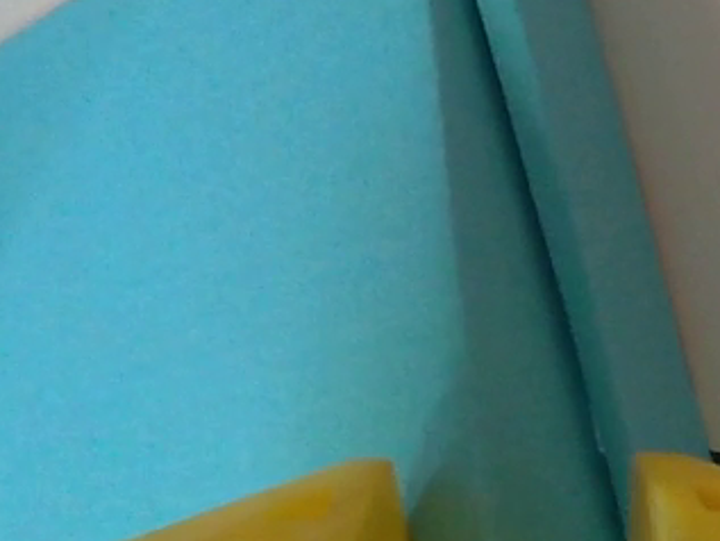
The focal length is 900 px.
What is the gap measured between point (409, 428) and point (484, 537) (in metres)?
0.015

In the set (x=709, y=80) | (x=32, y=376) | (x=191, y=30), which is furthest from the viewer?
(x=32, y=376)

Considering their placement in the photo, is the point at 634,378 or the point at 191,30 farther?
the point at 191,30

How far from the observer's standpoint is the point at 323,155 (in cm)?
11.7

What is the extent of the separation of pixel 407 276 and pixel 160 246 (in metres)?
0.051

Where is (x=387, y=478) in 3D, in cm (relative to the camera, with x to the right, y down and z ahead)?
(0.3, 2.1, 9.4)

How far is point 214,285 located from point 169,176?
0.021 metres

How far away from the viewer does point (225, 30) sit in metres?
0.135

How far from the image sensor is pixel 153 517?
0.138 meters

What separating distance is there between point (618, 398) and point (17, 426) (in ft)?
0.357

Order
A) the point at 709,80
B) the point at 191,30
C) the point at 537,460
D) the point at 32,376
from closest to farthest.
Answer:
the point at 537,460, the point at 709,80, the point at 191,30, the point at 32,376

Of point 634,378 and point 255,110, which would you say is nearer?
point 634,378

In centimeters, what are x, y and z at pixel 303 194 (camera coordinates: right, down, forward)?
(-0.7, -1.0, 11.9)

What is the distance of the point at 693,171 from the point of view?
0.122 metres

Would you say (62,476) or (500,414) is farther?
(62,476)

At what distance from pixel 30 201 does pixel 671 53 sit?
11.6cm

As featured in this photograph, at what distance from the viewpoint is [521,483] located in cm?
9.4

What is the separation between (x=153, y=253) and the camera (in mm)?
142

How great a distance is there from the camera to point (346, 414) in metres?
0.109

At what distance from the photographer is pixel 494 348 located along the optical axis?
98mm

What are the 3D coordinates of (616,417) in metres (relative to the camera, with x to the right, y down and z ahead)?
(0.029, 0.017, 0.101)

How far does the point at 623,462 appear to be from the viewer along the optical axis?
0.101 meters
